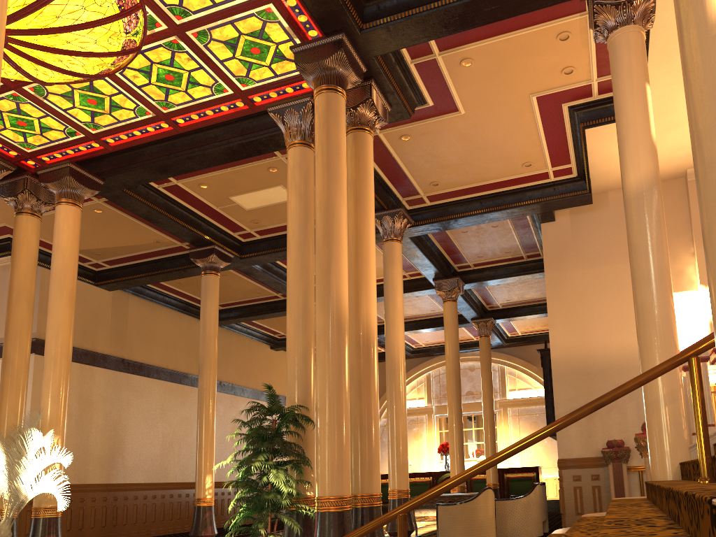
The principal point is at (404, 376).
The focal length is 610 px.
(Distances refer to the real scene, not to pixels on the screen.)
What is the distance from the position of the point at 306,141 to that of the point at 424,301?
32.9 feet

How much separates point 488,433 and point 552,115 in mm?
10728

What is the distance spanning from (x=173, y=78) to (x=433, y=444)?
17.4 metres

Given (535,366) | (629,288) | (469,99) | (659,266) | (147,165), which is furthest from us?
(535,366)

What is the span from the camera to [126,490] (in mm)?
14568

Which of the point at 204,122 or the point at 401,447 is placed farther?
the point at 401,447

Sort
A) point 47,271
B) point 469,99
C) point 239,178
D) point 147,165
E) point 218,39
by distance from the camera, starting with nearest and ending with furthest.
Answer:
point 218,39, point 469,99, point 147,165, point 239,178, point 47,271

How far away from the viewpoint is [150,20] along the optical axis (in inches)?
265

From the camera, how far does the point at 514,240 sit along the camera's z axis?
1344 cm

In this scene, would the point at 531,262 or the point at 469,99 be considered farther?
the point at 531,262

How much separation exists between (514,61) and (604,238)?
4652mm

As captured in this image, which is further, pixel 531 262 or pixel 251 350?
pixel 251 350

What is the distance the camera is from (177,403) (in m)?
16.6

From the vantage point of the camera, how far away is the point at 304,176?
7.72 meters

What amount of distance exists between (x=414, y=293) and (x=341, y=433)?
33.2 feet

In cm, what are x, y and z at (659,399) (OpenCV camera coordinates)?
(226, 20, 542)

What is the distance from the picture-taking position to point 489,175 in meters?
10.5

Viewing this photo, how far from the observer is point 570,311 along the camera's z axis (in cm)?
1142

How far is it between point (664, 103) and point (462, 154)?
303 cm

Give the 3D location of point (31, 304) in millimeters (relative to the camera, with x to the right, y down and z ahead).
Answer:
(-5693, -1095, 9210)

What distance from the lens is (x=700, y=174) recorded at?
1607mm

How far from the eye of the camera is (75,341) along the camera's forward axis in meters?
13.6

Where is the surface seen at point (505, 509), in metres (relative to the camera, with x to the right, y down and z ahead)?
(1.73, 2.25, 10.32)
